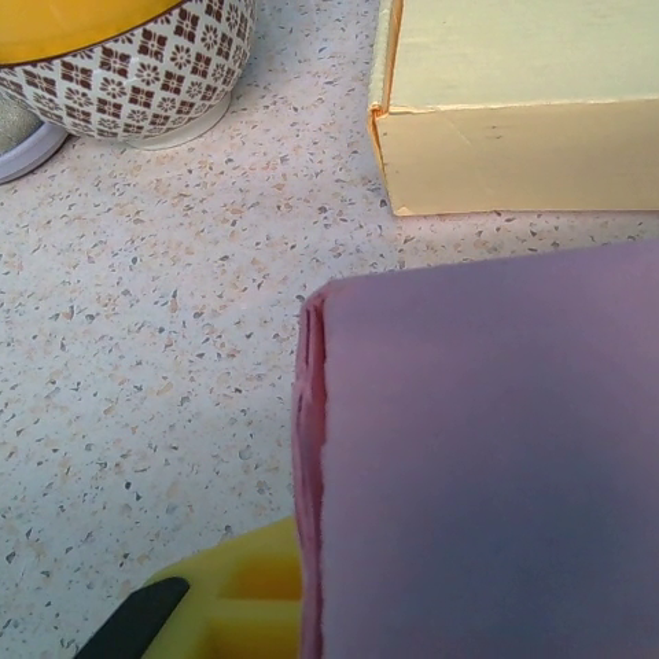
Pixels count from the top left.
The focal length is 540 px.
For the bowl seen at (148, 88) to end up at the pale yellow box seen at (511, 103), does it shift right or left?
right
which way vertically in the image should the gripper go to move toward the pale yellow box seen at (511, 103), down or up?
up
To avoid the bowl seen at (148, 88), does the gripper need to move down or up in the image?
down
